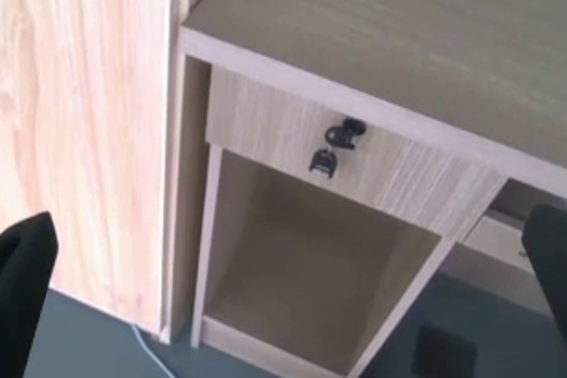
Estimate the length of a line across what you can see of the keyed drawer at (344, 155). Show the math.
Real size: about 28.9 cm
Edge pixels: (210, 105), (483, 208)
Size in the image = sqrt((483 - 210)^2 + (208 - 105)^2) = 292 px
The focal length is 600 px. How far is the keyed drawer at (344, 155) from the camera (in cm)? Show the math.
Depth = focal length * real size / size in the image = 600 * 28.9 / 292 = 59.4 cm
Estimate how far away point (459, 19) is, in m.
0.58
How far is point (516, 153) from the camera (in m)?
0.49
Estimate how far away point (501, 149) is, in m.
0.50
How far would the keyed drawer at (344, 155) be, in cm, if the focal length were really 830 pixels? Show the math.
Depth = focal length * real size / size in the image = 830 * 28.9 / 292 = 82.1 cm
